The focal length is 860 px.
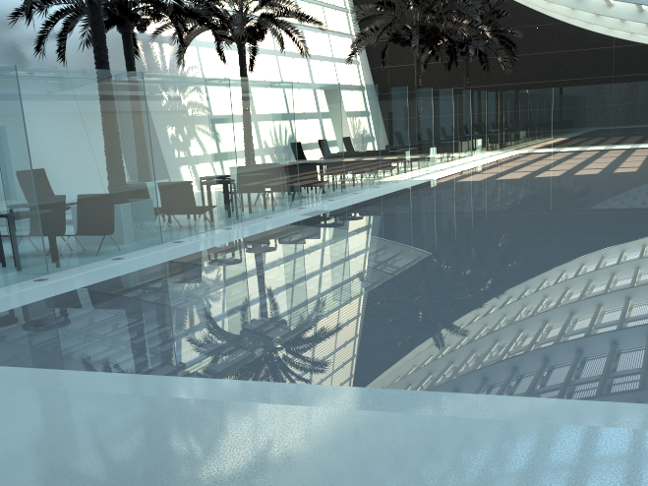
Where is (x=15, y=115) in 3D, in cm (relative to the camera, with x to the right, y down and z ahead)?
(-388, -156, 1123)

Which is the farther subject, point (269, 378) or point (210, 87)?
point (210, 87)

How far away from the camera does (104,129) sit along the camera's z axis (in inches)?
509

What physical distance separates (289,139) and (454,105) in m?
14.8

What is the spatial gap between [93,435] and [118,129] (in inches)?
347

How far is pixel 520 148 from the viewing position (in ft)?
135

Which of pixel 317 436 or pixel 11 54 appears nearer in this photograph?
pixel 317 436

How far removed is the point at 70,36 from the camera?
76.0ft

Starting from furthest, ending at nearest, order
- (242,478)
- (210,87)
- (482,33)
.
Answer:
(482,33), (210,87), (242,478)

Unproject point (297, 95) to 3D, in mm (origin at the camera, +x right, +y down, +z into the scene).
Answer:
(-573, -3110, 19352)

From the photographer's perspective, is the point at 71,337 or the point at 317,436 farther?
the point at 71,337

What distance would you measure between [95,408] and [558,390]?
120 inches

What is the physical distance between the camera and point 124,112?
13404mm

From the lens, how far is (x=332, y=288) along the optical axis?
9.57 metres

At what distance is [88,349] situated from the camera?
24.3 ft

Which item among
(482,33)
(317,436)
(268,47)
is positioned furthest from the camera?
(482,33)

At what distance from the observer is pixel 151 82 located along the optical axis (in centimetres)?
1413

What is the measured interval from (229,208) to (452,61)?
27.6m

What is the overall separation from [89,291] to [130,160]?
11.9 ft

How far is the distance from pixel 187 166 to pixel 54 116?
3.38 meters

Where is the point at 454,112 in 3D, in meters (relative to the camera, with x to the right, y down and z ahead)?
(4.75, -4.63, 32.39)

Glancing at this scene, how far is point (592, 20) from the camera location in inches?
1348

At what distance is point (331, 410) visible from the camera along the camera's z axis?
523 centimetres
